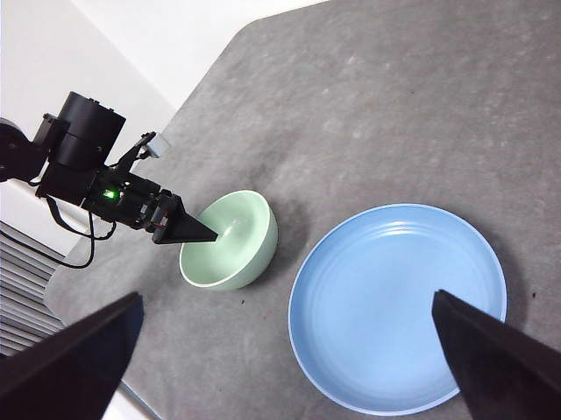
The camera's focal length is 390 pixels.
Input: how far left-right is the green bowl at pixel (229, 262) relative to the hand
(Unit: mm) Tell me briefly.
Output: Something like 76 mm left.
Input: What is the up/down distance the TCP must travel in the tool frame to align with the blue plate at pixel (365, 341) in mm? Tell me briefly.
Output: Approximately 174 mm down.
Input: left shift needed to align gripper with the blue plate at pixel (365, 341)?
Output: nope
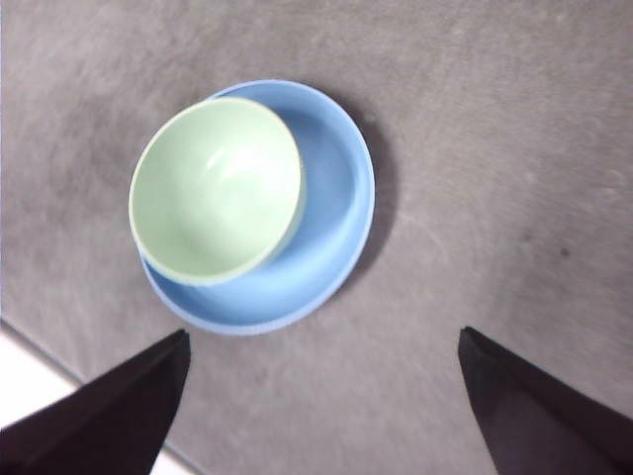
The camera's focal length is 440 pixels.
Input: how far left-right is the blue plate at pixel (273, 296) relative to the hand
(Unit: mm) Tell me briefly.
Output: Something like 39 mm left.
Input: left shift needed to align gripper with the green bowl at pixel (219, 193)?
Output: yep
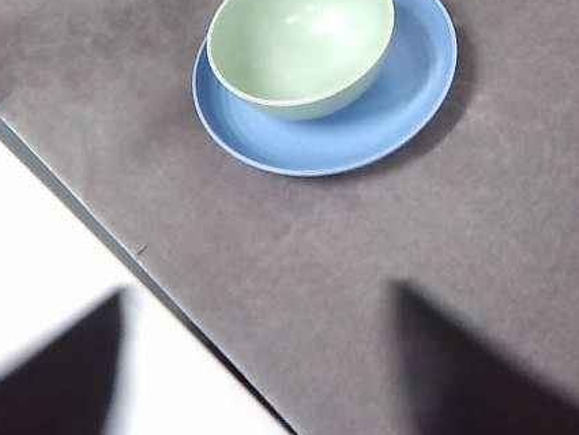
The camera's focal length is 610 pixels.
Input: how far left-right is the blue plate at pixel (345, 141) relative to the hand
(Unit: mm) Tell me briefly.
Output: Something like 63 mm right.
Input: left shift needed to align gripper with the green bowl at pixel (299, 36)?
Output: nope
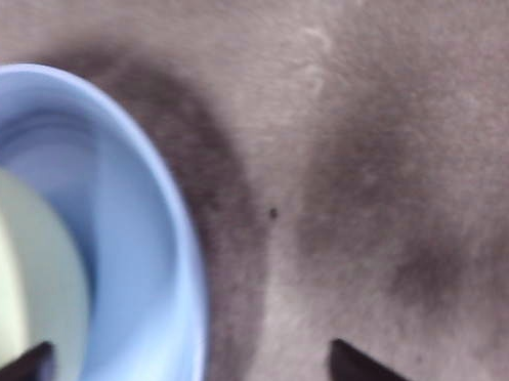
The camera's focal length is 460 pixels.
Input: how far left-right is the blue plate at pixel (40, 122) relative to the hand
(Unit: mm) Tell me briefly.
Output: Something like 69 mm left.
